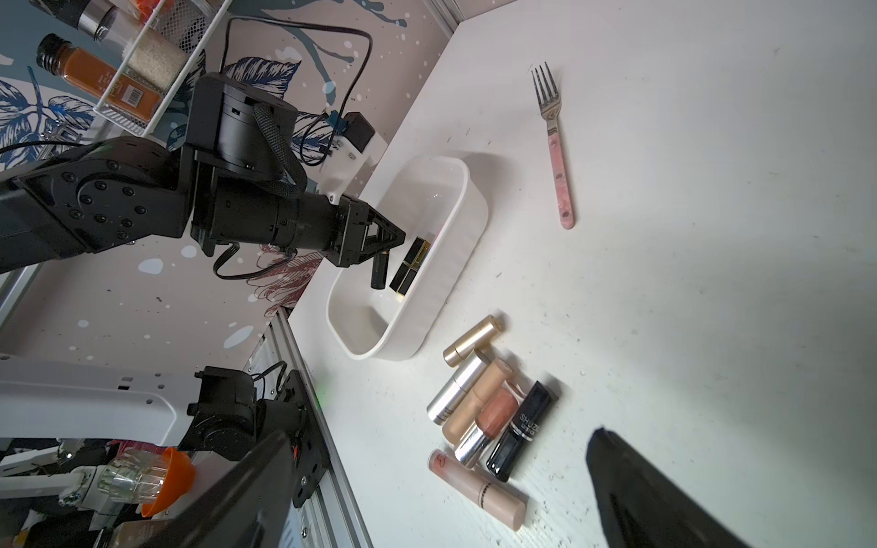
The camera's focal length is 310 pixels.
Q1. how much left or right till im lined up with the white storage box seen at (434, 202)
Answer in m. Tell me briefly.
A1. 0.013 m to the left to line up with the white storage box seen at (434, 202).

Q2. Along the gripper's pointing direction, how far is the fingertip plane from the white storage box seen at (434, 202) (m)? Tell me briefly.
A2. 0.389 m more.

